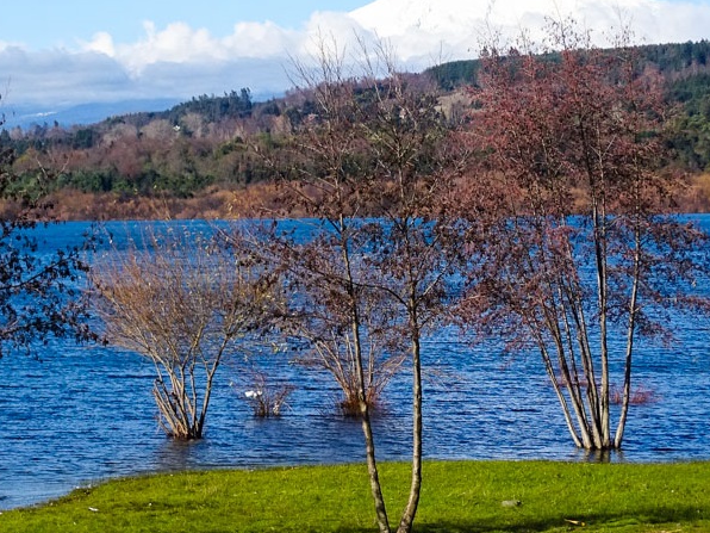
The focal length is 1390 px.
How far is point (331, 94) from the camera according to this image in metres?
21.5

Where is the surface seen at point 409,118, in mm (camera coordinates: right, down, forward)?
(823, -2264, 21354)

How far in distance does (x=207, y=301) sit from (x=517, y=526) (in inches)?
717

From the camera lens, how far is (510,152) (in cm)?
3258

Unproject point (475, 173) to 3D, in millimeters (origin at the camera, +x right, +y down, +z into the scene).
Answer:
(2746, -2130, 32048)

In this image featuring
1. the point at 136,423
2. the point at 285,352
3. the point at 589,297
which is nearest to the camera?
the point at 589,297

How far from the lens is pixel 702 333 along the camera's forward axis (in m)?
69.4

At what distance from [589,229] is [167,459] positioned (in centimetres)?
1317

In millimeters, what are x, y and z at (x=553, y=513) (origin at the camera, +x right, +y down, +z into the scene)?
(3485, 4359, 25132)

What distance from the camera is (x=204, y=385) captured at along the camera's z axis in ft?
177

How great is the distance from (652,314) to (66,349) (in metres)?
32.7

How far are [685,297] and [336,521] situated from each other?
1236cm

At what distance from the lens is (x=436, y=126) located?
2158 cm

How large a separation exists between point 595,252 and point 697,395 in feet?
59.5

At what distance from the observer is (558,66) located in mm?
33286

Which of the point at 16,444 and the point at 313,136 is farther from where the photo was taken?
the point at 16,444

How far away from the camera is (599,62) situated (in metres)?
33.7

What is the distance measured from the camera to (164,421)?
4473 cm

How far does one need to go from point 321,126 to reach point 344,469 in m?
13.1

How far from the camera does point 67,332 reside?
20.3 metres

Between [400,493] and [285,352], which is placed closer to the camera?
[400,493]

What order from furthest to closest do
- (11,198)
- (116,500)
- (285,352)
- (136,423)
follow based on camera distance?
(285,352) → (136,423) → (116,500) → (11,198)

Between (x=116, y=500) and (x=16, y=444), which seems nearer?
(x=116, y=500)
